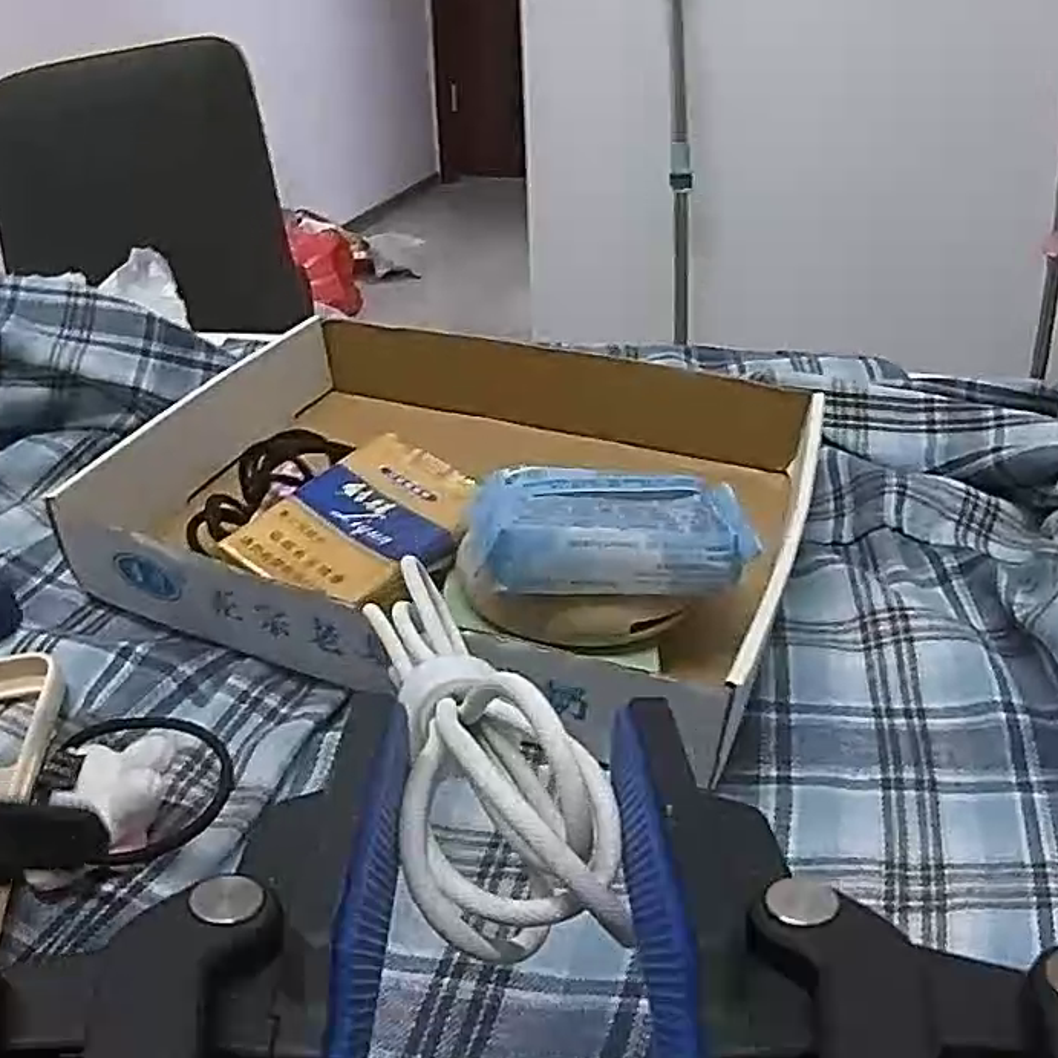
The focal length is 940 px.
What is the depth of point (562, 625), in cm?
27.5
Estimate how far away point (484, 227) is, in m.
3.569
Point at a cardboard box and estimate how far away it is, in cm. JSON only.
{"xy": [480, 401], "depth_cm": 43.4}
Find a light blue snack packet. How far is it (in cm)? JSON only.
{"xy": [547, 532], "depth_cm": 26.4}
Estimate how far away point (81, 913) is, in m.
0.207
